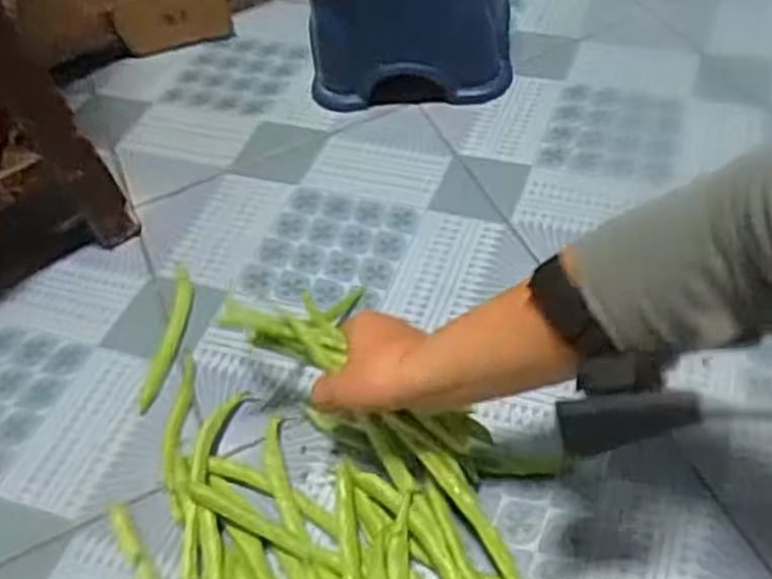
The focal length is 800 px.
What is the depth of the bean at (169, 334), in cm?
67.1
